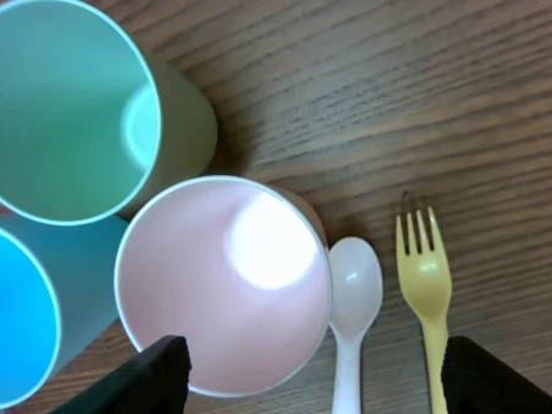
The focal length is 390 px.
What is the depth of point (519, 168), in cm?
19.0
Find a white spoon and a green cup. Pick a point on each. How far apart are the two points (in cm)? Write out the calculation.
White spoon: pixel (356, 275), depth ≈ 19.8 cm
Green cup: pixel (83, 122), depth ≈ 18.9 cm
Difference across the image ≈ 15.3 cm
Depth difference = 19.8 - 18.9 = 0.9 cm
Total distance = √(difference across the image² + depth difference²) = √(15.3² + 0.9²) = 15.3 cm
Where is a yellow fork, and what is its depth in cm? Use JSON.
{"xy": [422, 263], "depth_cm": 19.7}
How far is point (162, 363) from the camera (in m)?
0.084
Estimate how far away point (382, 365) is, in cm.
21.4
